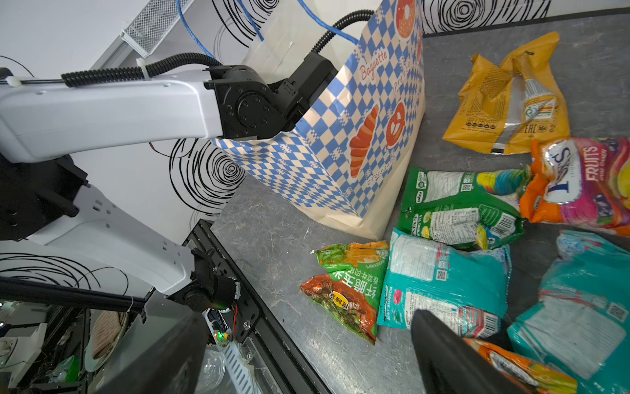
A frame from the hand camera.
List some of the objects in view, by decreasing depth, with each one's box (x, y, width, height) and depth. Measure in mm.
yellow snack bag: [443, 32, 127, 123], 330 mm
colorful candy bag: [300, 241, 89, 104], 320 mm
colorful candy bag: [397, 167, 133, 82], 286 mm
colorful candy bag: [378, 229, 134, 109], 243 mm
colorful candy bag: [463, 338, 114, 56], 198 mm

